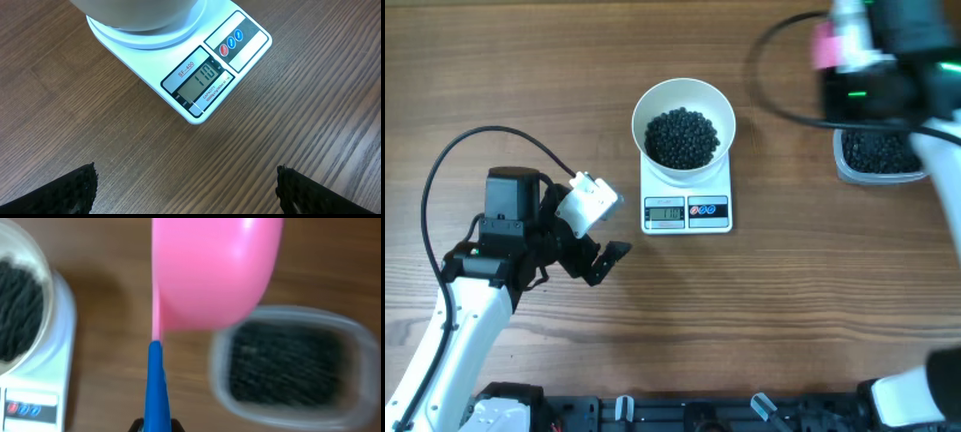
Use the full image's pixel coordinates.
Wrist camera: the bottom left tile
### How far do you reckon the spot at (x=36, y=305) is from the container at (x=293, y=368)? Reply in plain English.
About 11.6 inches apart.

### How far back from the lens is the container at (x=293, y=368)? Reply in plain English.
Around 12.7 inches.

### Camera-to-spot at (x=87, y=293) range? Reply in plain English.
Approximately 14.2 inches.

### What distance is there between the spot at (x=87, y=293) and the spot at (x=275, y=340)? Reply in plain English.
Roughly 9.3 inches.

